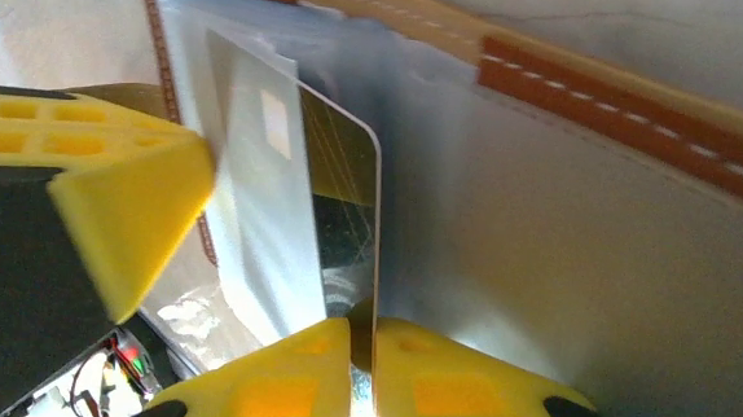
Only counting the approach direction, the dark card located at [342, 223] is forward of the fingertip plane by 10mm.
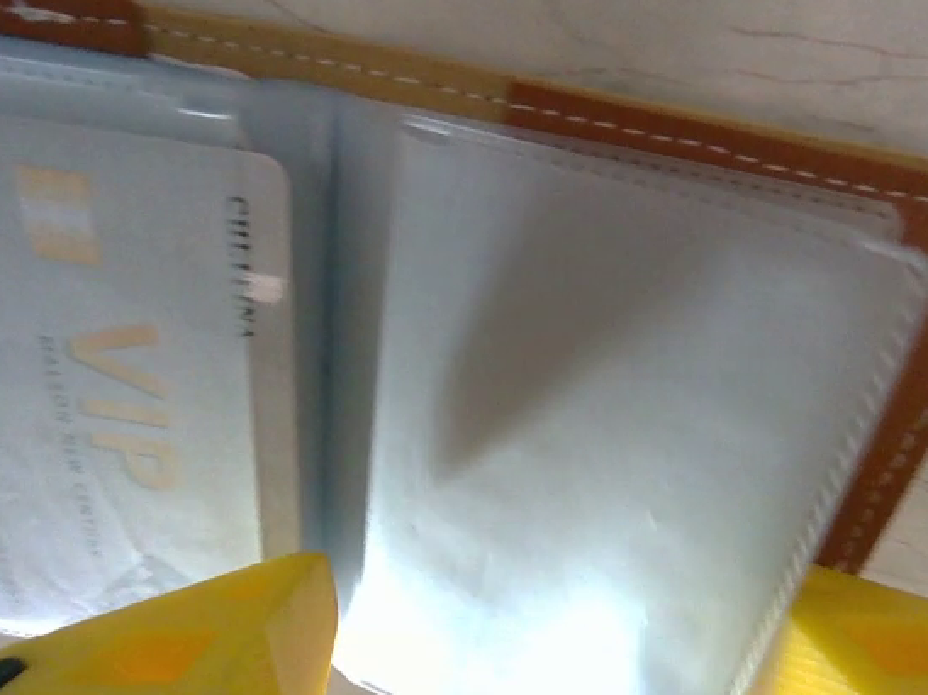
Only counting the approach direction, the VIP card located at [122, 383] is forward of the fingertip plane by 7mm.
